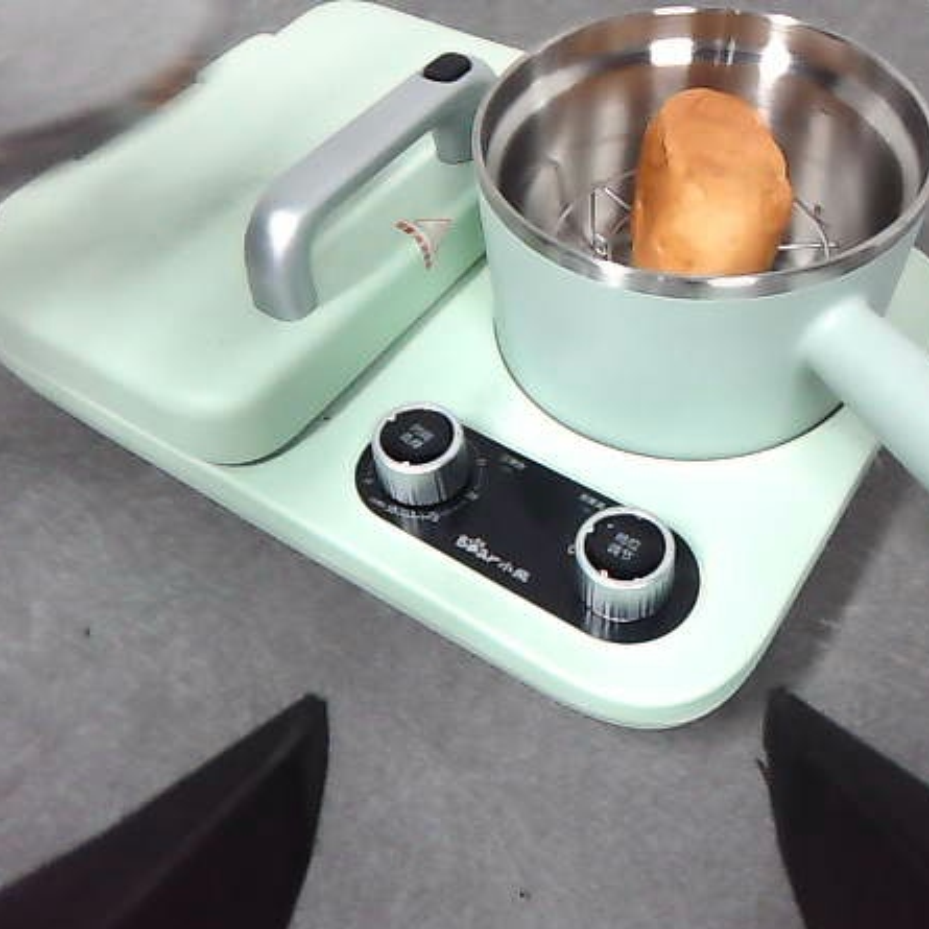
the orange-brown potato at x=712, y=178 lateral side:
right
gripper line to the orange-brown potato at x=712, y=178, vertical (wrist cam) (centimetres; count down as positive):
-5.7
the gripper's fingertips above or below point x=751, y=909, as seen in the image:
above
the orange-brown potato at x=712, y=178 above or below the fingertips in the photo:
above
